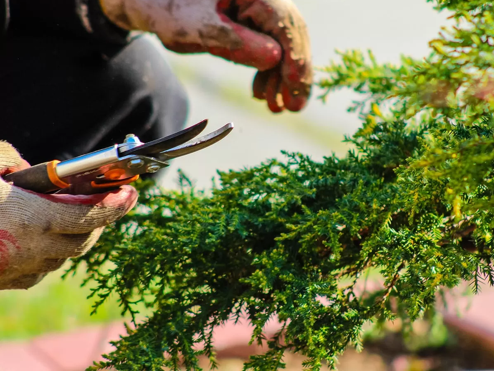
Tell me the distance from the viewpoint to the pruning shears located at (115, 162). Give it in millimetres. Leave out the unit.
569
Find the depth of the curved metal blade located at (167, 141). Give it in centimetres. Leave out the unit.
57.7
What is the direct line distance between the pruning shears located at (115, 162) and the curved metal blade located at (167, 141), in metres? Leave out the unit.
0.040
